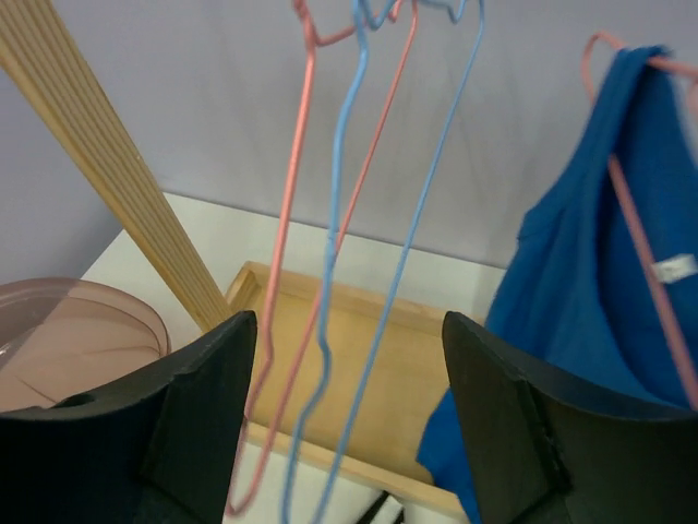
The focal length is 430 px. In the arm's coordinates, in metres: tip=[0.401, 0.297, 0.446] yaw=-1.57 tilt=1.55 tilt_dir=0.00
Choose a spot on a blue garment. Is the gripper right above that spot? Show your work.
Blue garment: pixel (573, 305)
Where the gripper would land: (380, 521)
Error right in the picture ≈ 0.165 m
Error up in the picture ≈ 0.111 m
Picture right, in the arm's axes = (cos(yaw), sin(yaw)) = (cos(-1.57), sin(-1.57)) = (0.001, -1.000)
Picture up, in the arm's axes = (-sin(yaw), cos(yaw)) = (1.000, 0.001)
Move = error right × picture right + error up × picture up = 0.165 × (0.001, -1.000) + 0.111 × (1.000, 0.001) = (0.111, -0.165) m
Target = tip + move = (0.401, 0.297) + (0.111, -0.165) = (0.512, 0.132) m
Length of the move = √(0.111² + (-0.165)²) = 0.199 m
Lined up (within 0.02 m)? 0.199 ≥ 0.02, so no
